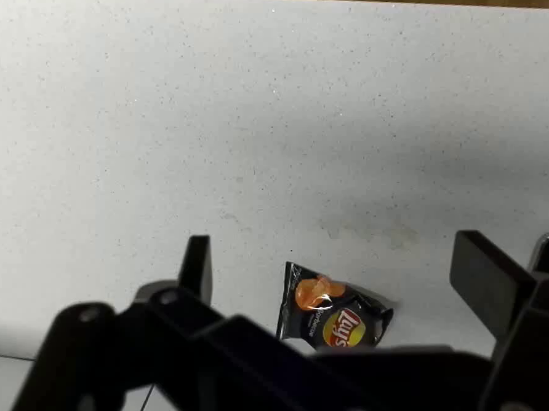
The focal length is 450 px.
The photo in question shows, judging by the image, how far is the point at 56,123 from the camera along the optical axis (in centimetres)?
61.6

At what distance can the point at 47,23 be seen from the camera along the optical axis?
0.559 m

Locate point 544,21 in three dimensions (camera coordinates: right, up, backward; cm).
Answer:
(29.8, 20.5, -51.4)

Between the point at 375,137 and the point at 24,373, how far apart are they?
0.725 m

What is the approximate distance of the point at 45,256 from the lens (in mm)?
712

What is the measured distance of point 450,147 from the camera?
0.578 m

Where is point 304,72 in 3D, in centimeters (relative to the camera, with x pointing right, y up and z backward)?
(3.7, 16.4, -55.7)

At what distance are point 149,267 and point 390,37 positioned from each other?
18.66 inches

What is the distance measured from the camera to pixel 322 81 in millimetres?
559

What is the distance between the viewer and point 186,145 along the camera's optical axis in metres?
0.611

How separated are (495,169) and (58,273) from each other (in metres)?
0.668

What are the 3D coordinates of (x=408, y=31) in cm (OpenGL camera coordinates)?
(15.4, 20.2, -52.8)

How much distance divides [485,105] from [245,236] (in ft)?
1.162

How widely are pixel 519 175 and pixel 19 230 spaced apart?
0.728 m

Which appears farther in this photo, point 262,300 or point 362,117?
point 262,300

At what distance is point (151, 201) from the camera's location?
0.651m

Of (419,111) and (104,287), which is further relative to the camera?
(104,287)

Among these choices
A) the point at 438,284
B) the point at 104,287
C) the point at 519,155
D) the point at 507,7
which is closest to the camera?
the point at 507,7

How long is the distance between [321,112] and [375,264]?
9.27 inches

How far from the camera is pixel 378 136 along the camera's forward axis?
1.905 feet

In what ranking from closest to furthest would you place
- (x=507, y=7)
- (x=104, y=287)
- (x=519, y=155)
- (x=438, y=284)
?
1. (x=507, y=7)
2. (x=519, y=155)
3. (x=438, y=284)
4. (x=104, y=287)

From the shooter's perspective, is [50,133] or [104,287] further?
[104,287]

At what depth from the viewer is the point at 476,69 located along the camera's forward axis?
539 mm
